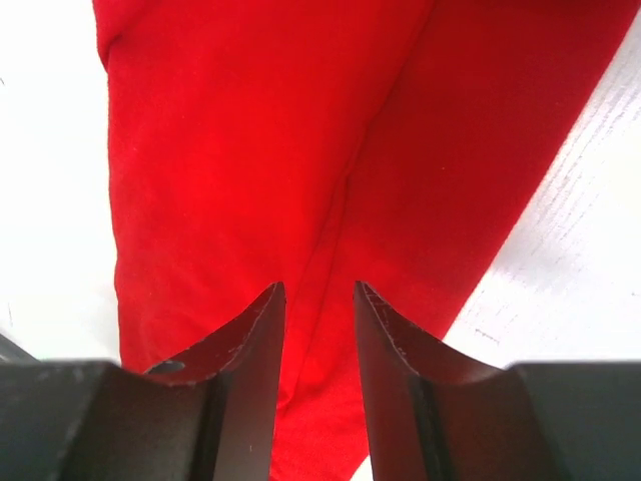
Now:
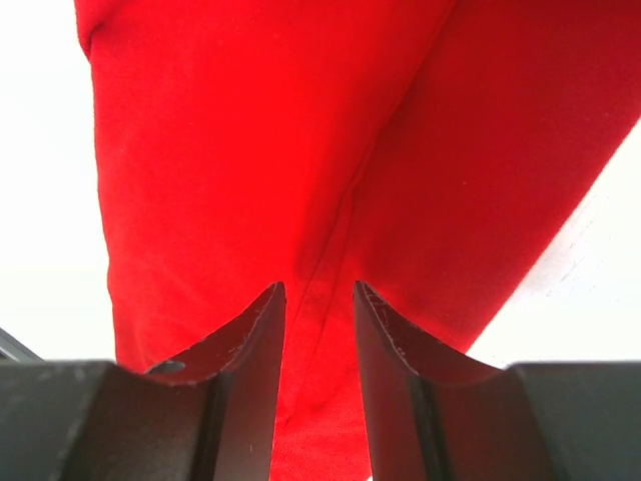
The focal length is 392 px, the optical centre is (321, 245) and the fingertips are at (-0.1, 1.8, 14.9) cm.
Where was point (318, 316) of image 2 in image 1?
[316, 300]
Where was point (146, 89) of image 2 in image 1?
[158, 94]
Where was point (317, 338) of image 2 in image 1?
[315, 322]
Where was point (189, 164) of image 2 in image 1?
[197, 160]
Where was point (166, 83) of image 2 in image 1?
[177, 88]
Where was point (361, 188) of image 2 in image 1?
[352, 178]
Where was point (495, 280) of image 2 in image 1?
[470, 257]
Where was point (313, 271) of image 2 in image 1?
[309, 258]
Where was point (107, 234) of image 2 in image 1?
[116, 231]
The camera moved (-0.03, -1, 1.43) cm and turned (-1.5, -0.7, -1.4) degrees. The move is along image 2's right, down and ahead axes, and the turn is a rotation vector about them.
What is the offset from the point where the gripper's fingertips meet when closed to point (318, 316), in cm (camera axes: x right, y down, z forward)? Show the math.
Same point in image 1: (316, 300)
Lens distortion: small
Without the rotation = (316, 300) rotated by (1.5, 0.7, 1.4) degrees = (320, 289)
Parallax in y = 289 − 316 = -27 px
Pixels from centre = 289 − 245 = 44 px
Depth = (focal length × move down − pixels from centre × move ahead) ÷ parallax = (392 × (-1) − 44 × 1.43) ÷ (-27) = (-392 − 62.92) ÷ (-27) = -454.92 ÷ (-27) = 16.8 cm
Right of the camera = (x − centre x) × depth ÷ focal length = (318 − 321) × 16.8 ÷ 392 = -0.1 cm
Down from the camera = (y − centre y) × depth ÷ focal length = (316 − 245) × 16.8 ÷ 392 = 3.0 cm
Offset = (right, down, depth) − fingertips = (-0.1, 3.0, 16.8) − (-0.1, 1.8, 14.9) = (0.0, 1.2, 1.9) cm
Is that point where the fingertips would close? no
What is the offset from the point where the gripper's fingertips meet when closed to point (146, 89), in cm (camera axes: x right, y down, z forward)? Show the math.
Same point in image 1: (158, 94)
Lens distortion: small, but there's too little parallax to triangulate reliably
Estimated depth ≈ 14.6 cm
Right of the camera = (x − centre x) × depth ÷ focal length = (146 − 321) × 14.6 ÷ 392 = -6.5 cm
Down from the camera = (y − centre y) × depth ÷ focal length = (89 − 245) × 14.6 ÷ 392 = -5.8 cm
Offset = (right, down, depth) − fingertips = (-6.5, -5.8, 14.6) − (-0.1, 1.8, 14.9) = (-6.4, -7.6, -0.3) cm
Is that point where the fingertips would close? no
